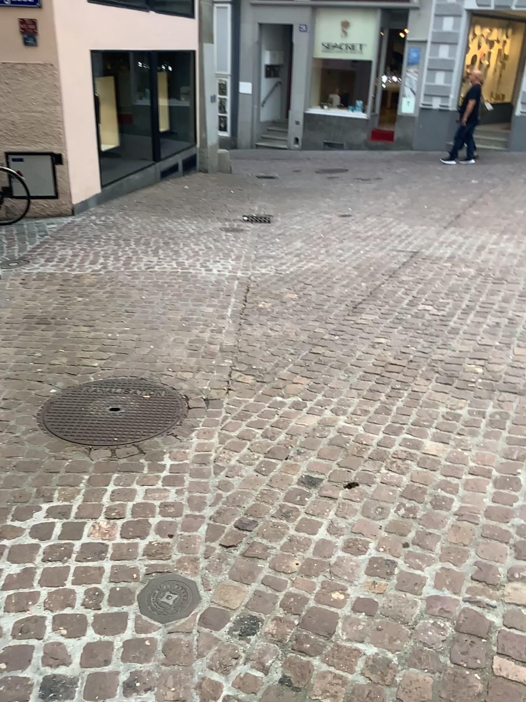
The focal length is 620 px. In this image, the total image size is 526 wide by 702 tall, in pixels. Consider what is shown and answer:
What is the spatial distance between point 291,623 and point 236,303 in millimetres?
3134

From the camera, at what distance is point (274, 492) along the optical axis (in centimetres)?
250

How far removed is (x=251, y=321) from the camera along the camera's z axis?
4.41m

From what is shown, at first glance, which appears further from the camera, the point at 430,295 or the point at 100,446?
the point at 430,295

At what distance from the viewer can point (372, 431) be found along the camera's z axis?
2.91 m

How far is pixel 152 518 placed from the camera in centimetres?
235

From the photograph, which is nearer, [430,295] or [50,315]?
[50,315]

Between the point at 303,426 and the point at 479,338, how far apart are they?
5.15ft

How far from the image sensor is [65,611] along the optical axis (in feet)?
6.26

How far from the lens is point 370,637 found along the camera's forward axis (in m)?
1.80

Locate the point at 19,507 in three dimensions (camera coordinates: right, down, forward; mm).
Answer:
(-933, 596, 2362)

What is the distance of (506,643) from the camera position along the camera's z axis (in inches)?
68.6

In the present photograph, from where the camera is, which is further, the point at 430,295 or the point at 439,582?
the point at 430,295

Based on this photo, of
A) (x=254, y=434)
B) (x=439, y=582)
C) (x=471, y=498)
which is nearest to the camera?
(x=439, y=582)

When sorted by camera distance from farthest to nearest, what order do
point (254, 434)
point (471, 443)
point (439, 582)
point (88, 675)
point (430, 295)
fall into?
point (430, 295), point (254, 434), point (471, 443), point (439, 582), point (88, 675)

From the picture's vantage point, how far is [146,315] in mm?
4488

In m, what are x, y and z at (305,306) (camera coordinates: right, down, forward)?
(0.33, -0.33, 4.66)

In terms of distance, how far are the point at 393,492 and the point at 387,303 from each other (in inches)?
95.3

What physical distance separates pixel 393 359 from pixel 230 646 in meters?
2.23

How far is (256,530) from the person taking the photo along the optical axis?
228 cm

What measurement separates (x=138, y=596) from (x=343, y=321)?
9.03 feet

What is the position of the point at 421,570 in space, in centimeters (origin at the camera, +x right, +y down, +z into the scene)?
(52, 72, 203)

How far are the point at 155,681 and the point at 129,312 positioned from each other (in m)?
3.16
